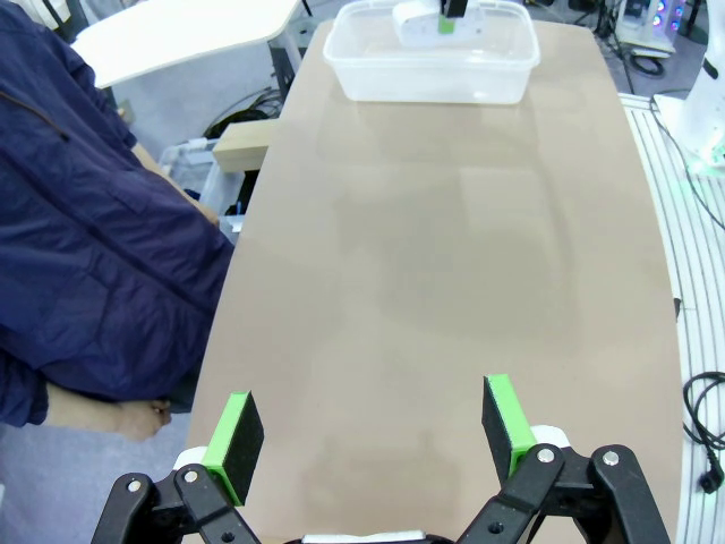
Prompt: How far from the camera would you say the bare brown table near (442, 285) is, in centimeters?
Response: I'd say 48.9 cm.

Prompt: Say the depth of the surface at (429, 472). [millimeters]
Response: 400 mm from the camera.

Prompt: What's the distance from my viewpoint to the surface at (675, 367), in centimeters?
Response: 39.3 cm from the camera.

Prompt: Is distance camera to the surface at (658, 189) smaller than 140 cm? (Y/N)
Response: Y.

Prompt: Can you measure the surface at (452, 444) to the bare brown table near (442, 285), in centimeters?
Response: My estimate is 18.7 cm.

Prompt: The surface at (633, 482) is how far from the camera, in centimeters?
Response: 7.5 cm, roughly.

